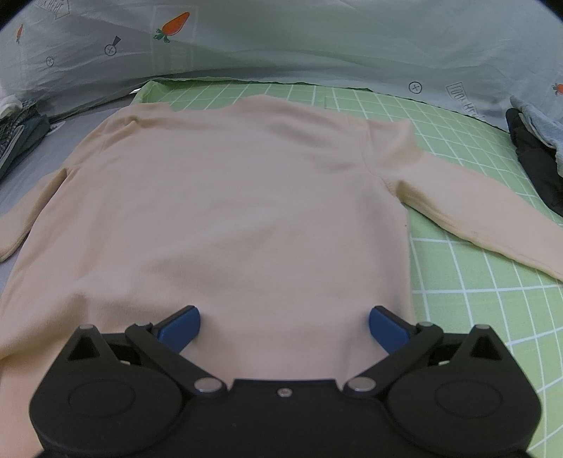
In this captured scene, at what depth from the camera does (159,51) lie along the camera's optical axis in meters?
0.32

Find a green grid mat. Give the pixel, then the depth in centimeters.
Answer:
(475, 310), 14.7 centimeters

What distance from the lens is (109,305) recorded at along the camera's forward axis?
4.83 inches

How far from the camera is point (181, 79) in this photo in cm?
38.2

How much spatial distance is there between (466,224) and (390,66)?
1.104 ft

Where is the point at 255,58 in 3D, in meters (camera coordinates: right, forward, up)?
(-0.054, 0.361, 0.316)

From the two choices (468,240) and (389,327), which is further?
(468,240)

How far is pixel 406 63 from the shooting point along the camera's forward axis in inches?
13.55

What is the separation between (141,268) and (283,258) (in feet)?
0.28

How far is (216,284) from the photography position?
0.464 feet

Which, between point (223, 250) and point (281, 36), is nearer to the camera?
point (223, 250)

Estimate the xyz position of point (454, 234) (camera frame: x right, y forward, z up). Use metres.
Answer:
(0.141, 0.190, 0.009)

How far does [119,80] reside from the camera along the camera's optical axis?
14.20 inches

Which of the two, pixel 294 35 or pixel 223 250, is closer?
pixel 223 250

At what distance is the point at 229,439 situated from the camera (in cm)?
3.9

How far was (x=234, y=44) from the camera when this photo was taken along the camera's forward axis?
335mm

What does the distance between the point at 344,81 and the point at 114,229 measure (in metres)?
0.42

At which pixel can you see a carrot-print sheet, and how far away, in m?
(282,46), 0.341 m

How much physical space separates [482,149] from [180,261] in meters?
0.42
